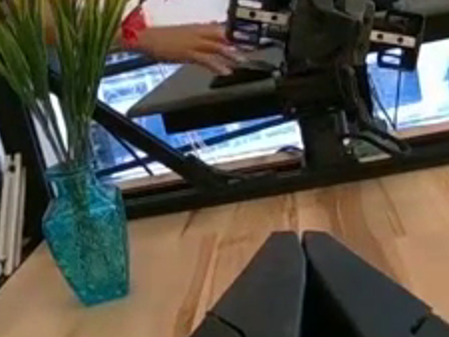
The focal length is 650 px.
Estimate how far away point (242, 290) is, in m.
0.081
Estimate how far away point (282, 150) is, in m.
0.917
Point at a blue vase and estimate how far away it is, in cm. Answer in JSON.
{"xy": [84, 220], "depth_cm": 55.6}
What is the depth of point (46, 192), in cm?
79.6
